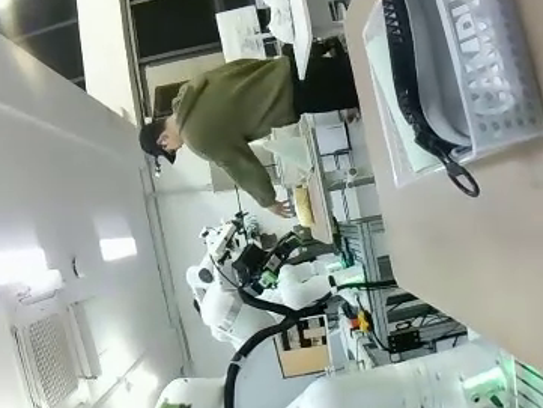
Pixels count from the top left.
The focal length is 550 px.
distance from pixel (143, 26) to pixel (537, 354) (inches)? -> 197.9 in.
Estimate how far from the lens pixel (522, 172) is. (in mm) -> 419 mm.
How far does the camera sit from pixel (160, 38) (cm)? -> 493.0 cm.
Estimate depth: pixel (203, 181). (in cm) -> 506.9 cm.
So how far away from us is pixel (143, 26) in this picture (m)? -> 4.906 m.
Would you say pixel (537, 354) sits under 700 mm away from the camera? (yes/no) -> Yes.
